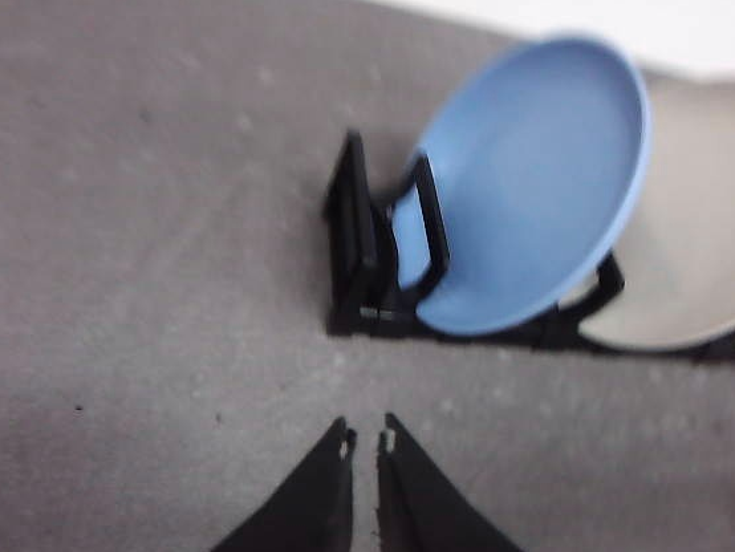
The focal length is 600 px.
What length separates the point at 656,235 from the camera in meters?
0.442

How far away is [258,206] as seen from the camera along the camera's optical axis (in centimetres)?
45.6

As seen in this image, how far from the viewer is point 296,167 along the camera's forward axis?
0.493 metres

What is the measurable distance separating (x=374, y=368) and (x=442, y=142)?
0.592ft

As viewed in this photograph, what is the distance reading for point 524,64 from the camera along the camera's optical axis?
0.411m

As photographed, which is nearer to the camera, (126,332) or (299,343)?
(126,332)

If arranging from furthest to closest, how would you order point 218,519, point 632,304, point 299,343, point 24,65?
point 24,65 > point 632,304 > point 299,343 > point 218,519

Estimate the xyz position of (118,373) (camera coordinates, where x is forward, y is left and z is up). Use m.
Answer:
(0.344, 0.142, -0.056)

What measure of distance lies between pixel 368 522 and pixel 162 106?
1.167ft

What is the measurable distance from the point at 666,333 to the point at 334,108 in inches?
13.26

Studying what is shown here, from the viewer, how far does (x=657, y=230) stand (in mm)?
442

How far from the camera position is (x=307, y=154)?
1.665ft

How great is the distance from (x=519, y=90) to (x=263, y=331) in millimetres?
239

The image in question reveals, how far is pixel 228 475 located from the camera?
1.071 ft

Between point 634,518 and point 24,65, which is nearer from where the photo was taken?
point 634,518

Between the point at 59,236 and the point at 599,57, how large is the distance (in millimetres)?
350

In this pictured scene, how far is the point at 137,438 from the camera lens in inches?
12.80

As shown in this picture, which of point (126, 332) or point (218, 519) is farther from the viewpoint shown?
point (126, 332)

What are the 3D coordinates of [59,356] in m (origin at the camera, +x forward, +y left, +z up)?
(0.340, 0.174, -0.045)

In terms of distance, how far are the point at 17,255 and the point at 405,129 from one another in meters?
0.341

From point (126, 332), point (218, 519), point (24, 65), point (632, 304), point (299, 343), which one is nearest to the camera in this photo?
point (218, 519)

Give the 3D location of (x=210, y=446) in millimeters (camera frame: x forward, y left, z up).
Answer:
(334, 87, -95)

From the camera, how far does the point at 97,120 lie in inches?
18.14
